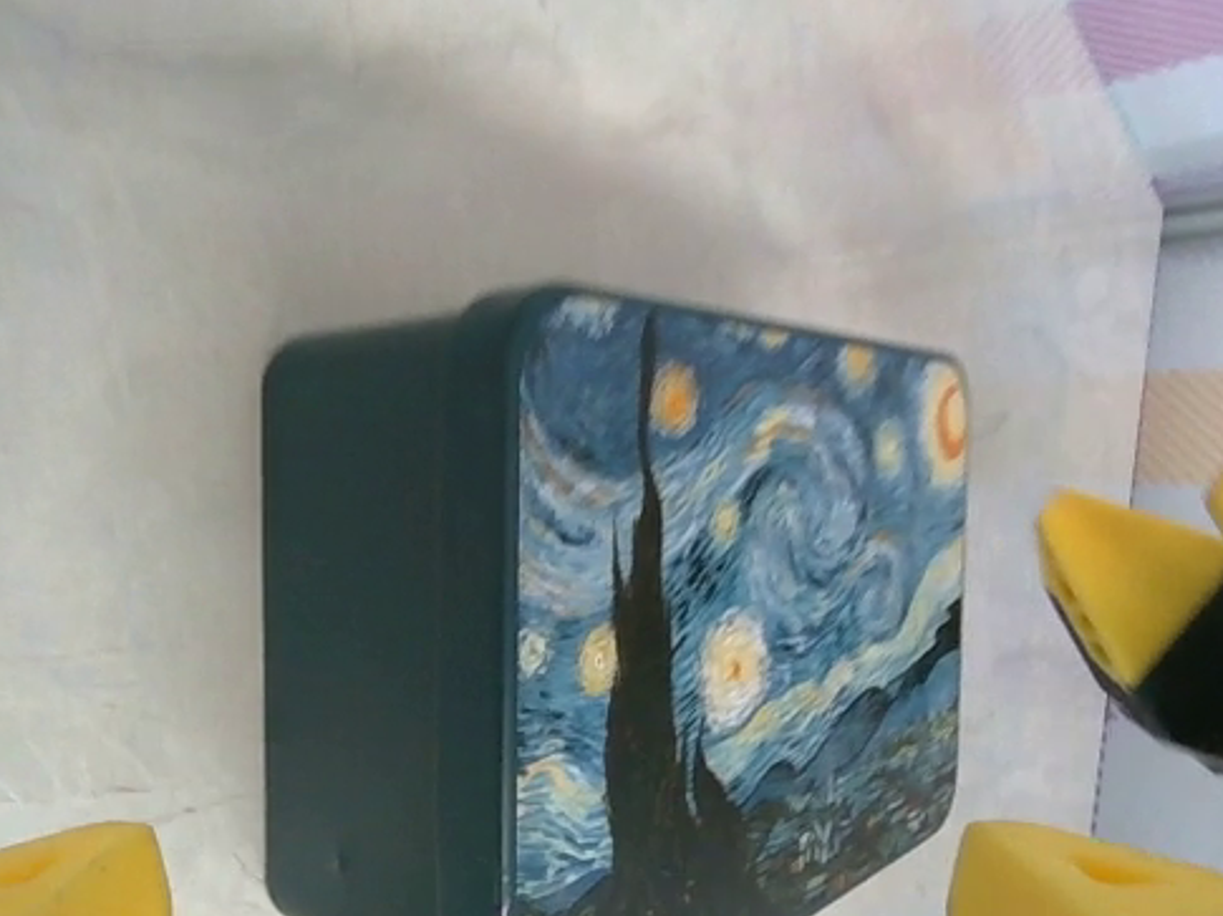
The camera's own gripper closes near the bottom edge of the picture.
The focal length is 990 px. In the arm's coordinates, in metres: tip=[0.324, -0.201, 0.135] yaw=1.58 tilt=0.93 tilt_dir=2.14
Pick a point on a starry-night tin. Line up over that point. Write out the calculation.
Starry-night tin: pixel (611, 561)
Spot straight below the gripper: (47, 703)
Offset right in the picture ~ 0.059 m
Offset up in the picture ~ 0.024 m
Picture right, in the arm's axes = (cos(yaw), sin(yaw)) = (cos(1.58), sin(1.58)) = (-0.009, 1.000)
Picture up, in the arm's axes = (-sin(yaw), cos(yaw)) = (-1.000, -0.009)
Move = offset right * picture right + offset up * picture up = 0.059 * (-0.009, 1.000) + 0.024 * (-1.000, -0.009) = (-0.025, 0.059) m
Target = tip + move = (0.324, -0.201) + (-0.025, 0.059) = (0.299, -0.142) m
Distance to move = sqrt((-0.025)**2 + 0.059**2) = 0.064 m
Already lined up (within 0.02 m)? 0.064 >= 0.02, so no
